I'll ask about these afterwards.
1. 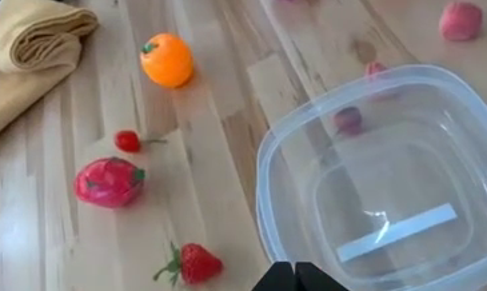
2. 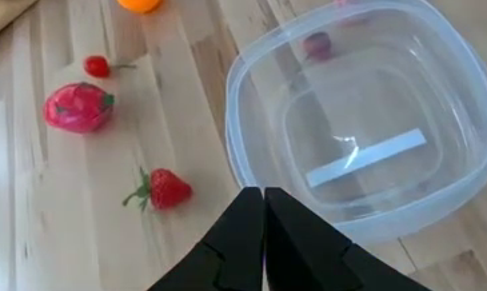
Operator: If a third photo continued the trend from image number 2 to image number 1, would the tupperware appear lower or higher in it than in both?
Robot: Lower.
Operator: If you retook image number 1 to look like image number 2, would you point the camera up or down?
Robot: Down.
